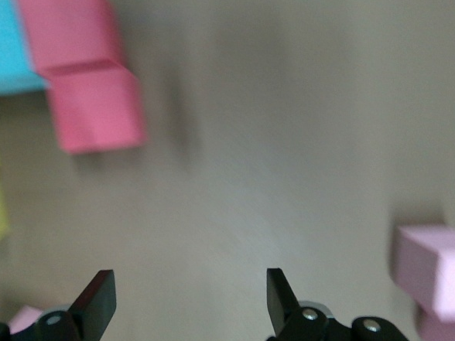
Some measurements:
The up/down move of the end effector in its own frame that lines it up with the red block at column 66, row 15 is 164 mm up.
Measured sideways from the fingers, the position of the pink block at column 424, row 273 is 222 mm right.
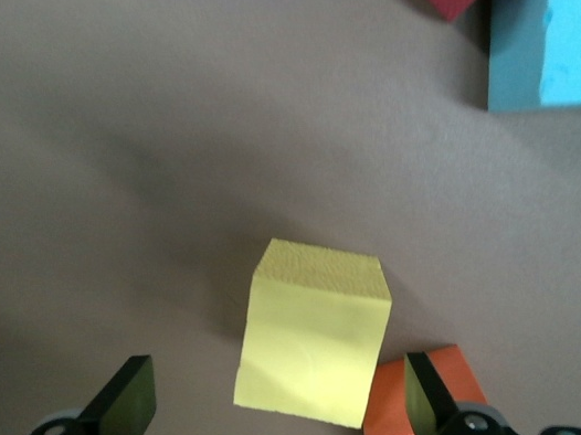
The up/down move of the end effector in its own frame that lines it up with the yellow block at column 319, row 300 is 18 mm up.
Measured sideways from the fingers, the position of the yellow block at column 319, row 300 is 16 mm right.
